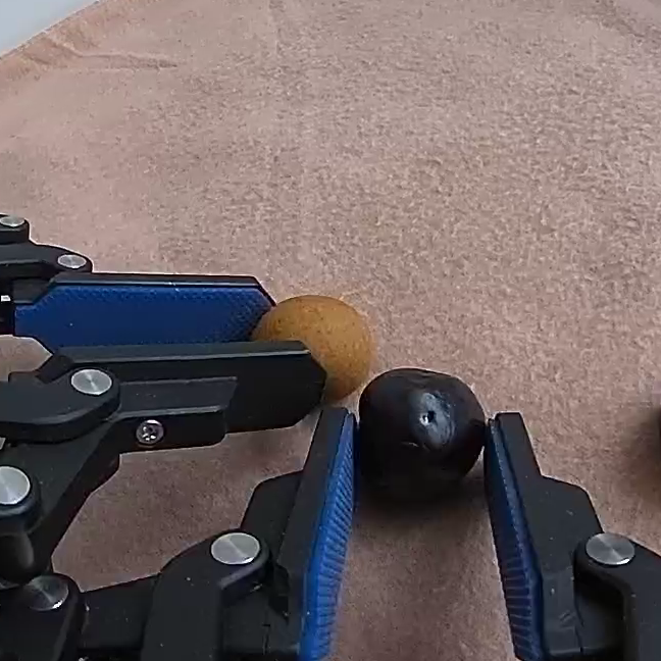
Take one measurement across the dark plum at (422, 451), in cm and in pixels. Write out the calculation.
Physical span ≈ 2.6 cm
Endpoints: (422, 369), (422, 502)
Span in the image = 502 - 369 = 133 px
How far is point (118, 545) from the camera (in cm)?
11.9
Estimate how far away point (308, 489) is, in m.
0.093
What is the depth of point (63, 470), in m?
0.076
